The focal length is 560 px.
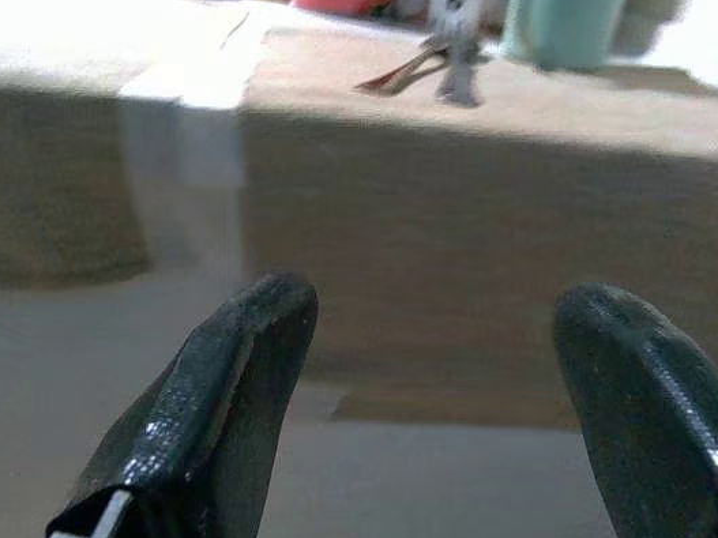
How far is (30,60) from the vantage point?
0.789 feet

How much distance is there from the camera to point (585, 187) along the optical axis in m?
0.249

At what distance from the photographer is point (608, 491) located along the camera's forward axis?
8.2 cm

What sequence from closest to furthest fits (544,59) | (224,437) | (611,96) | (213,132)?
1. (224,437)
2. (213,132)
3. (611,96)
4. (544,59)

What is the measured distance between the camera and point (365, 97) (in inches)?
10.03

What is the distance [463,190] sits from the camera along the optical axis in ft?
0.820

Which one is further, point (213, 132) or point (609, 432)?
point (213, 132)

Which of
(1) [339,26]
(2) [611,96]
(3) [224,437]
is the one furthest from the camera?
(1) [339,26]

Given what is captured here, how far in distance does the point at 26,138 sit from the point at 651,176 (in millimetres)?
270

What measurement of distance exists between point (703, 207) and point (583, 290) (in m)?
0.206

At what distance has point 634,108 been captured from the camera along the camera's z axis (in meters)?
0.296

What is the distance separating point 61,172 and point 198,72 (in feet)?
0.244

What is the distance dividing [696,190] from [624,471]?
8.71 inches

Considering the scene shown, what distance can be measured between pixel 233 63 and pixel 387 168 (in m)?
0.107

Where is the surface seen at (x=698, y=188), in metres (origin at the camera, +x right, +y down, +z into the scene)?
(0.158, -0.037, 0.250)

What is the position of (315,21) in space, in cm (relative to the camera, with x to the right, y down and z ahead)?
(-3.6, -20.6, 45.7)

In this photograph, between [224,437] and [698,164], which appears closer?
[224,437]

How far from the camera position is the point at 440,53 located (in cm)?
37.0

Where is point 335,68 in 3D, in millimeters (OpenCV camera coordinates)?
(-12, -108, 299)

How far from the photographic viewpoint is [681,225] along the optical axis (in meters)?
0.260

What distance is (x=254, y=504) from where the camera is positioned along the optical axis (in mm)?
76

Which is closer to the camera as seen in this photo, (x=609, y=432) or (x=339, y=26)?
(x=609, y=432)

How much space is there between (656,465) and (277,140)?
0.200 m
